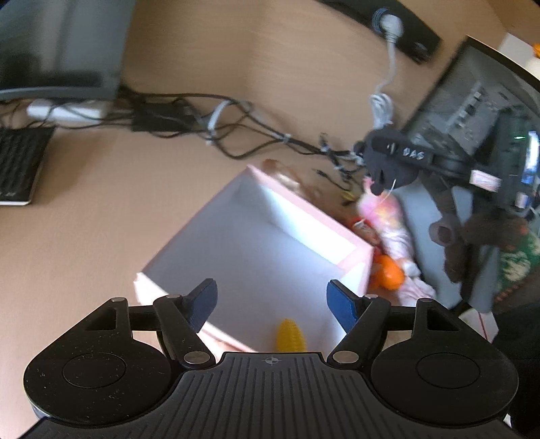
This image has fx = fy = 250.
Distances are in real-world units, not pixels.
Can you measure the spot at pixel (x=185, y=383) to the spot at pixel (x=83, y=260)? 9.7 inches
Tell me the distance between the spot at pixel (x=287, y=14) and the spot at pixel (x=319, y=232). 14.1 inches
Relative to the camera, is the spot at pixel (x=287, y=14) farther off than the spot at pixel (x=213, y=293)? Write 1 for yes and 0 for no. 1
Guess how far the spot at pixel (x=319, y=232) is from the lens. 12.9 inches
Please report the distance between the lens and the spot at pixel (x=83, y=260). 8.5 inches
